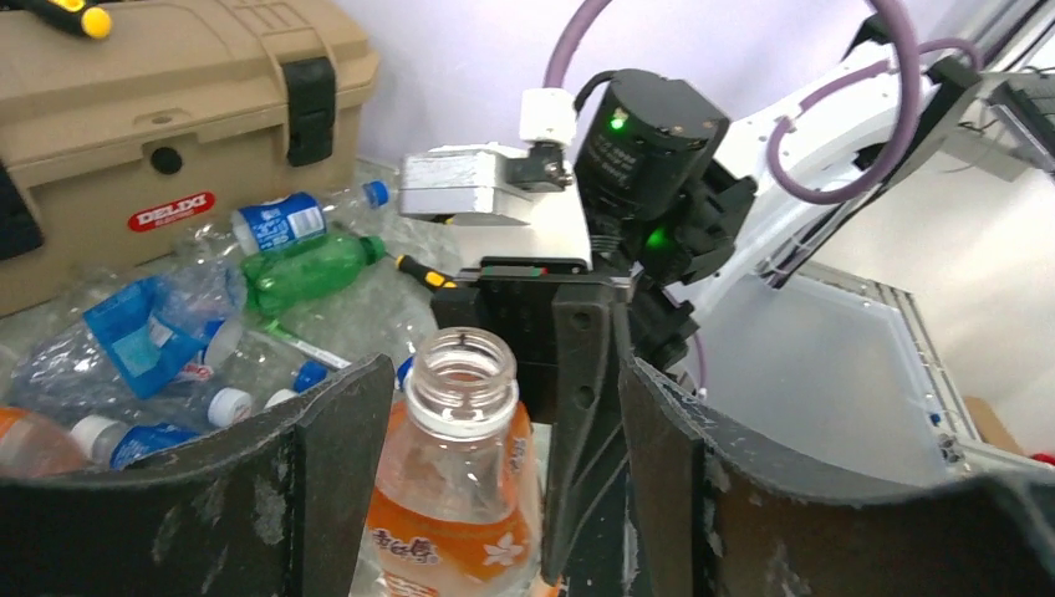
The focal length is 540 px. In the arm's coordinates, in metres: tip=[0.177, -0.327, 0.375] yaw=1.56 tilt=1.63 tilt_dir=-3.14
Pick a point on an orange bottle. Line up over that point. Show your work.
Orange bottle: pixel (455, 506)
Going straight down, the gripper lands at: (504, 364)
Gap right in the picture ≈ -0.007 m
Gap up in the picture ≈ -0.030 m
Picture right, in the arm's axes = (cos(yaw), sin(yaw)) = (cos(1.56), sin(1.56)) = (0.011, 1.000)
Picture up, in the arm's axes = (-sin(yaw), cos(yaw)) = (-1.000, 0.011)
Move = gap right × picture right + gap up × picture up = -0.007 × (0.011, 1.000) + (-0.030) × (-1.000, 0.011) = (0.030, -0.007) m
Target = tip + move = (0.177, -0.327) + (0.030, -0.007) = (0.207, -0.334) m
Distance to move = √(0.030² + (-0.007)²) = 0.031 m
Lined up already (within 0.02 m)? 0.031 ≥ 0.02, so no
